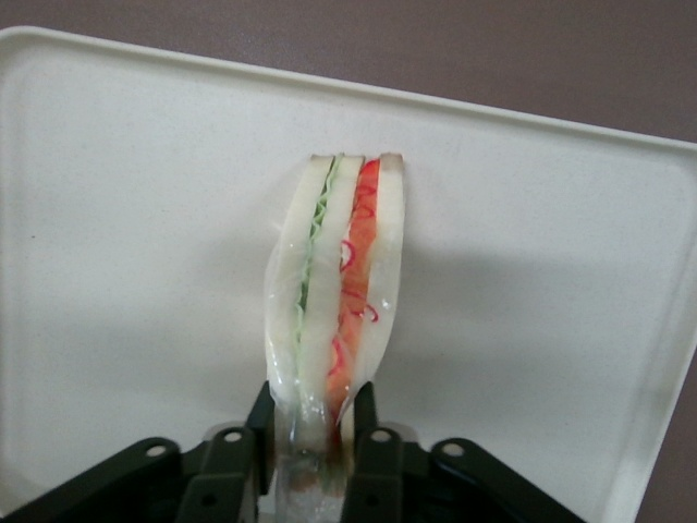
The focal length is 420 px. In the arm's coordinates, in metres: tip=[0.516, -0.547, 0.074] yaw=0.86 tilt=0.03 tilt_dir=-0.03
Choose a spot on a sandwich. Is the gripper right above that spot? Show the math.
Sandwich: at (339, 283)
Spot straight below the gripper: (320, 402)
Error right in the picture ≈ 0.008 m
Error up in the picture ≈ 0.049 m
Picture right, in the arm's axes = (cos(yaw), sin(yaw)) = (cos(0.86), sin(0.86)) = (0.652, 0.758)
Picture up, in the arm's axes = (-sin(yaw), cos(yaw)) = (-0.758, 0.652)
Move = error right × picture right + error up × picture up = 0.008 × (0.652, 0.758) + 0.049 × (-0.758, 0.652) = (-0.032, 0.038) m
Target = tip + move = (0.516, -0.547) + (-0.032, 0.038) = (0.484, -0.509) m
Distance to move = √((-0.032)² + 0.038²) = 0.050 m
Lined up (within 0.02 m)? 0.050 ≥ 0.02, so no
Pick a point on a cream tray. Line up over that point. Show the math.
Cream tray: at (131, 218)
Spot straight below the gripper: (320, 402)
Error right in the picture ≈ -0.099 m
Error up in the picture ≈ 0.067 m
Picture right, in the arm's axes = (cos(yaw), sin(yaw)) = (cos(0.86), sin(0.86)) = (0.652, 0.758)
Picture up, in the arm's axes = (-sin(yaw), cos(yaw)) = (-0.758, 0.652)
Move = error right × picture right + error up × picture up = -0.099 × (0.652, 0.758) + 0.067 × (-0.758, 0.652) = (-0.115, -0.031) m
Target = tip + move = (0.516, -0.547) + (-0.115, -0.031) = (0.401, -0.578) m
Distance to move = √((-0.115)² + (-0.031)²) = 0.119 m
Lined up before the move (within 0.02 m)? 0.119 ≥ 0.02, so no
